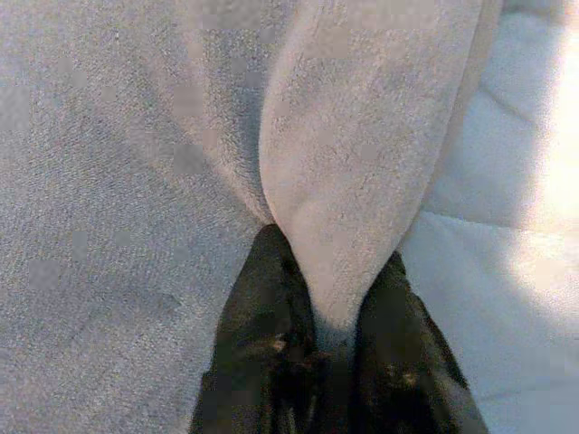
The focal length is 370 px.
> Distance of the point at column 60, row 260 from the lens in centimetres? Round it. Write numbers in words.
Nine centimetres.
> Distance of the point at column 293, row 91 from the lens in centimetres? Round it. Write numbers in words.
Seven centimetres.
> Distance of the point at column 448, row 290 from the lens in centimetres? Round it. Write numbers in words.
Ten centimetres.
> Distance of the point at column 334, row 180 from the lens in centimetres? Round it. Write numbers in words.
Seven centimetres.
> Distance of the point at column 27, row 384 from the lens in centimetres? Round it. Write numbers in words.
Nine centimetres.
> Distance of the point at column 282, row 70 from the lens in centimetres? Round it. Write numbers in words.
Seven centimetres.
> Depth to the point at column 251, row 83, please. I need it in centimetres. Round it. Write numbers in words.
Eight centimetres.
